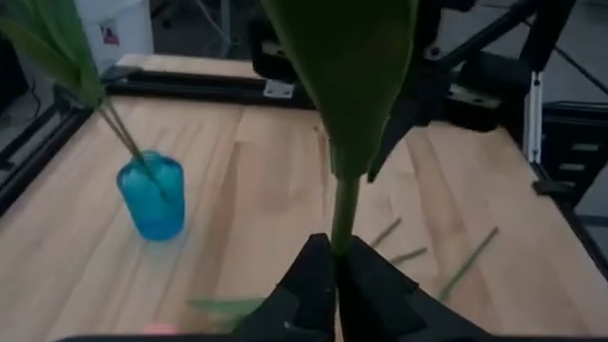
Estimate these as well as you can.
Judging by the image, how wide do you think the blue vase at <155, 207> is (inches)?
2.5
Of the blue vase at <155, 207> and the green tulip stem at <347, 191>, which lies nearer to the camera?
green tulip stem
